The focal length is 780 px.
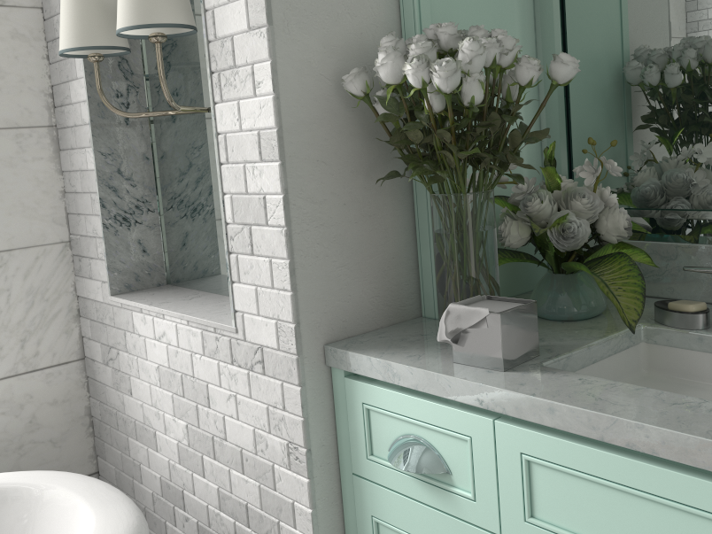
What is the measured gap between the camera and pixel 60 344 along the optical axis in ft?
8.32

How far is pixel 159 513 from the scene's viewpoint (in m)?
2.31

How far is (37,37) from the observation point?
241cm

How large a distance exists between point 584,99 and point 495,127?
20.9 inches

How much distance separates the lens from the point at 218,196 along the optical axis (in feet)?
7.00

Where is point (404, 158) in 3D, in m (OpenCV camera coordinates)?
(0.10, -0.22, 1.54)

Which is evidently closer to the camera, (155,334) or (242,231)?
(242,231)

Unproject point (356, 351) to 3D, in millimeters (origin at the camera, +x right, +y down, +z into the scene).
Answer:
(1, 171, 1610)

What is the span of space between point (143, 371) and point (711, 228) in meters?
1.53

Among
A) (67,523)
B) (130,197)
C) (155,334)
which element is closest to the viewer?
(67,523)

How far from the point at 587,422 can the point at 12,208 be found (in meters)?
1.90

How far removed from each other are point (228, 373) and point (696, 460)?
1.11 metres

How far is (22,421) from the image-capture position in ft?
8.14

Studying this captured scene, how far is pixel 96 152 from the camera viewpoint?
2.27 metres

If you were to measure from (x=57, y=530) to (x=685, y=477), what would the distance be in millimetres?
1527

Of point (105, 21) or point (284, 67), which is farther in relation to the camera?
point (105, 21)

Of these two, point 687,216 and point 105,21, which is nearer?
point 687,216

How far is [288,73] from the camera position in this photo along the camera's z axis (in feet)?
5.14

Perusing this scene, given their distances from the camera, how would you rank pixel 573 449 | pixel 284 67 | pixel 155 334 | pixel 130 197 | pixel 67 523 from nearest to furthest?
pixel 573 449
pixel 284 67
pixel 67 523
pixel 155 334
pixel 130 197

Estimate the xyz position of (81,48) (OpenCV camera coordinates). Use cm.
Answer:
(-70, -56, 199)

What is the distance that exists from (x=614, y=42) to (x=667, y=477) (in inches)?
43.6

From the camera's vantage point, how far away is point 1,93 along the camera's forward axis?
2.36 m

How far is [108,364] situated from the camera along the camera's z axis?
244 centimetres
